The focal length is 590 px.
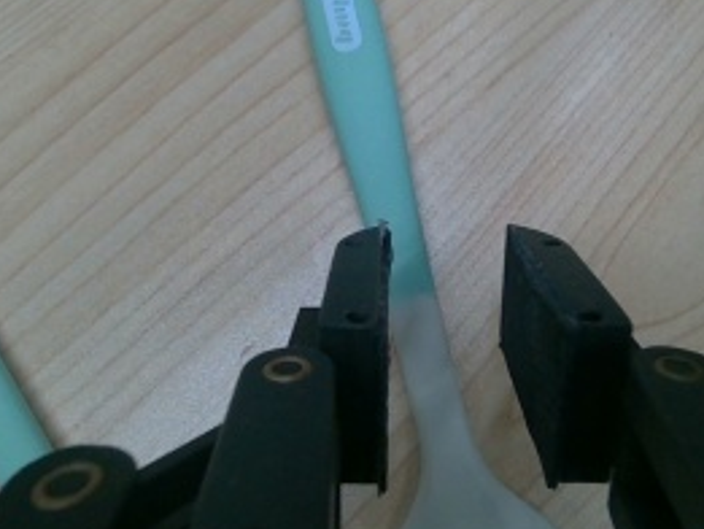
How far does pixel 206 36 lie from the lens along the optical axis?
0.490 feet

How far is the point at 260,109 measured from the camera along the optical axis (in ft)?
0.471

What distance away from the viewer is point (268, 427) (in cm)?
6.2

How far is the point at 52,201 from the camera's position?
145 mm

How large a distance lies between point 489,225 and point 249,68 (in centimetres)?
7.1

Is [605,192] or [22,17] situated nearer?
[605,192]

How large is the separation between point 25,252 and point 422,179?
0.095 metres

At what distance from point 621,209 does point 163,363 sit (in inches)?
4.26

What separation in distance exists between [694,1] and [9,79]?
174mm

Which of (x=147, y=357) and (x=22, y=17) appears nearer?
(x=147, y=357)

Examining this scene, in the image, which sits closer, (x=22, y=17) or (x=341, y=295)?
(x=341, y=295)

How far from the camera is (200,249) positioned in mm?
138

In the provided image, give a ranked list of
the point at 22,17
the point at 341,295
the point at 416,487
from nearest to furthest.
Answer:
1. the point at 341,295
2. the point at 416,487
3. the point at 22,17

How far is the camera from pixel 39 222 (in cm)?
14.4

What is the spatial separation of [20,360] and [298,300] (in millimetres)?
65

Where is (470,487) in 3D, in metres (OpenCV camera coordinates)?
(0.024, 0.045, 0.118)

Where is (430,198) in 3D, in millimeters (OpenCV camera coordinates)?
(18, -15, 134)

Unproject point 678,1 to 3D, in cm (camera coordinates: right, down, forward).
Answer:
(8.0, -6.5, 13.7)

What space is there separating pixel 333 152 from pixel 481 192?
0.036 meters

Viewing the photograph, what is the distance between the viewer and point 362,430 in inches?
3.01

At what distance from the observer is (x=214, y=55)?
0.485 feet

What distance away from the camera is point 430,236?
132 mm

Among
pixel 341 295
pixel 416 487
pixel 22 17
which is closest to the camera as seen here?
pixel 341 295
